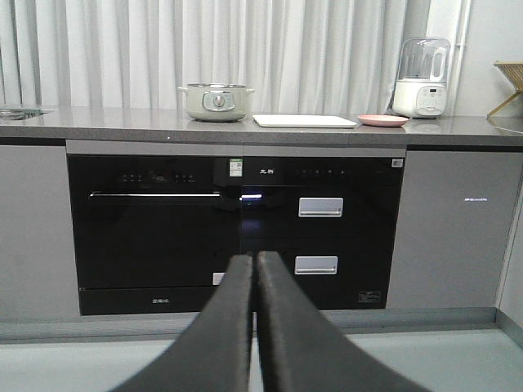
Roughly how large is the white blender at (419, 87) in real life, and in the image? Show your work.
Real span: about 35.1 cm
Edge pixels: (418, 116), (423, 37)
Span in pixels = sqrt((423 - 418)^2 + (116 - 37)^2) = 79 px
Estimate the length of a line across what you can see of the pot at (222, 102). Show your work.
Real span: about 24.5 cm
Edge pixels: (186, 102), (248, 103)
Span in pixels = sqrt((248 - 186)^2 + (103 - 102)^2) = 62 px
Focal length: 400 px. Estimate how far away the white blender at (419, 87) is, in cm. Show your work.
Depth = focal length * real span / span in pixels = 400 * 35.1 / 79 = 177.7 cm
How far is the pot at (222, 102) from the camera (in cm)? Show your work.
Depth = focal length * real span / span in pixels = 400 * 24.5 / 62 = 158.1 cm
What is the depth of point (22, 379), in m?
1.302
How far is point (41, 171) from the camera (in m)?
1.340
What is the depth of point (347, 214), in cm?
147.9
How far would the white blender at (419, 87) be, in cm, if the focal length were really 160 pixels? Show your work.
Depth = focal length * real span / span in pixels = 160 * 35.1 / 79 = 71.1 cm
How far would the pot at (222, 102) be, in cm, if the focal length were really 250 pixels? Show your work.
Depth = focal length * real span / span in pixels = 250 * 24.5 / 62 = 98.8 cm
